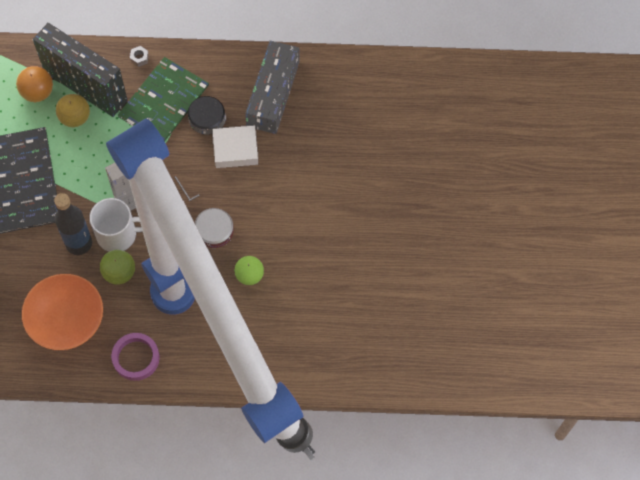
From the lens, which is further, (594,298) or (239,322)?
(594,298)

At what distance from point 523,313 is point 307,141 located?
62.6 cm

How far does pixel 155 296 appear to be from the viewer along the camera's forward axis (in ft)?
9.502

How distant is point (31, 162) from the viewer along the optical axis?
9.974 ft

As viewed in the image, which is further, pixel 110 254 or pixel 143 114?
pixel 143 114

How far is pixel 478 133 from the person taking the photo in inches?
121.91

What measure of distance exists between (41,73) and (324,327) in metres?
0.867

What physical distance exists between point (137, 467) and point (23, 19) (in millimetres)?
1370

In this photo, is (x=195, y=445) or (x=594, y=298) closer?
(x=594, y=298)

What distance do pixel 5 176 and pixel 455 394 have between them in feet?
3.643

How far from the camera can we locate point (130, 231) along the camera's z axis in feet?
9.603

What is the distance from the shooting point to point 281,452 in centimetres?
343.6

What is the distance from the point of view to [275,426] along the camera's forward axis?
227.1cm

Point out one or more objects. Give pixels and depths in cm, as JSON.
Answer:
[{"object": "can", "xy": [215, 227], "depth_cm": 295.9}]

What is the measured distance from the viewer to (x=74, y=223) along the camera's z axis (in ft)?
9.285

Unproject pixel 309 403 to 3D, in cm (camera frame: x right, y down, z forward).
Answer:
(-2.2, 34.5, 284.7)

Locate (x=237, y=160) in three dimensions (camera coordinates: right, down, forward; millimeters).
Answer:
(-185, -178, 3027)

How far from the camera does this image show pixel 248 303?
293.0 cm
